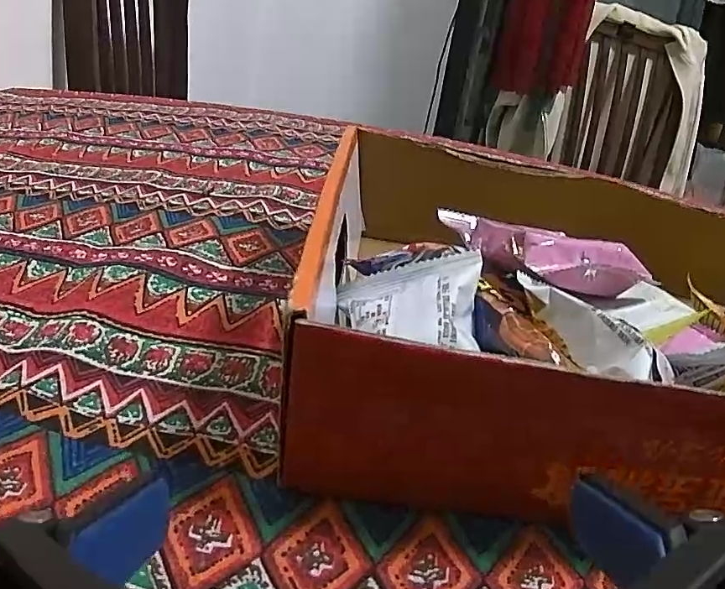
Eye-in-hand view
Q: Report the depth value at the spot at pixel x=625, y=295.
A: About 28.4 centimeters
Q: Which sits closer to the camera, the spot at pixel x=672, y=182 or the spot at pixel x=393, y=388, in this frame?
A: The spot at pixel x=393, y=388
Q: Out of the spot at pixel x=330, y=146 and the spot at pixel x=115, y=37, which one is the farther away?
A: The spot at pixel x=115, y=37
Q: Distance from the spot at pixel x=393, y=388 to the spot at pixel x=672, y=182?
A: About 167.1 centimeters
Q: From where this photo was taken, how far away is the spot at pixel x=178, y=75?
A: About 110.3 centimeters
Q: At what distance from the camera does the spot at pixel x=163, y=335 appear?
A: About 27.8 centimeters
Q: Let me check the distance from the spot at pixel x=115, y=37 to the spot at pixel x=330, y=146.
A: About 53.1 centimeters
